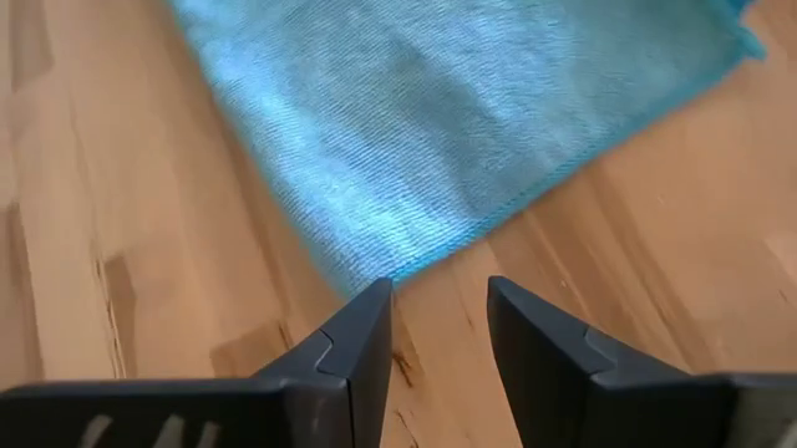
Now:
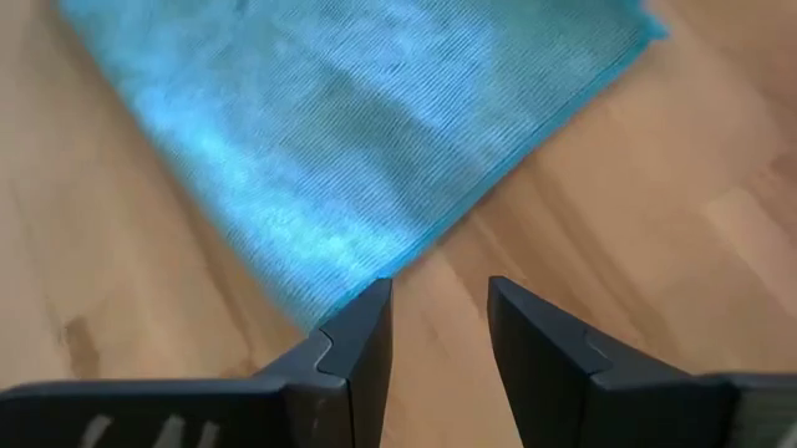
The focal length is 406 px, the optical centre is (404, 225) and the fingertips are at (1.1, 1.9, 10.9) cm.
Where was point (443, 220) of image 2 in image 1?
[498, 213]
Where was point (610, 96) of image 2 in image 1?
[689, 111]
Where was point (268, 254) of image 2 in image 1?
[319, 220]
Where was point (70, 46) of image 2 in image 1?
out of view
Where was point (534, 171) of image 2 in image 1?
[597, 176]
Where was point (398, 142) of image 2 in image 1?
[463, 127]
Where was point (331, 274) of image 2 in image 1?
[381, 249]
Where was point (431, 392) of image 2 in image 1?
[460, 382]
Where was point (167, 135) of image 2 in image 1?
[229, 87]
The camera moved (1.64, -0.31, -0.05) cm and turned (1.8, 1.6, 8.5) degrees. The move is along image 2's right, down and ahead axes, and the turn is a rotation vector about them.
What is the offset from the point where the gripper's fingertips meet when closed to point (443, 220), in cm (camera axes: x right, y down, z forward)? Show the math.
In image 1: (498, 213)
Lens distortion: small
With the camera's turn undone = (498, 213) rotated by (-1.8, -1.6, -8.5) degrees = (484, 213)
Disparity in x = 484 - 443 = 41 px
Pixels from centre = 484 - 404 = 80 px
Depth = (focal length * move right - pixels from centre * move ahead) / disparity = (406 * 1.64 - 80 * (-0.05)) / 41 = (665.84 - (-4)) / 41 = 669.84 / 41 = 16.3 cm
Right of the camera = (x - centre x) * depth / focal length = (443 - 404) * 16.3 / 406 = 1.6 cm
Down from the camera = (y - centre y) * depth / focal length = (220 - 225) * 16.3 / 406 = -0.2 cm
Offset = (right, down, depth) - fingertips = (1.6, -0.2, 16.3) - (1.1, 1.9, 10.9) = (0.5, -2.1, 5.4) cm
If I closed now, would that point be between the fingertips? no
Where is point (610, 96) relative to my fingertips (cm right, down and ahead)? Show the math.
In image 1: (689, 111)
Lens distortion: small
With the camera's turn undone = (689, 111) rotated by (-1.8, -1.6, -8.5) degrees = (651, 88)
Disparity in x = 651 - 610 = 41 px
Pixels from centre = 651 - 404 = 247 px
Depth = (focal length * move right - pixels from centre * move ahead) / disparity = (406 * 1.64 - 247 * (-0.05)) / 41 = (665.84 - (-12.35)) / 41 = 678.19 / 41 = 16.5 cm
Right of the camera = (x - centre x) * depth / focal length = (610 - 404) * 16.5 / 406 = 8.4 cm
Down from the camera = (y - centre y) * depth / focal length = (96 - 225) * 16.5 / 406 = -5.2 cm
Offset = (right, down, depth) - fingertips = (8.4, -5.2, 16.5) - (1.1, 1.9, 10.9) = (7.3, -7.1, 5.6) cm
If I closed now, would that point be between the fingertips? no
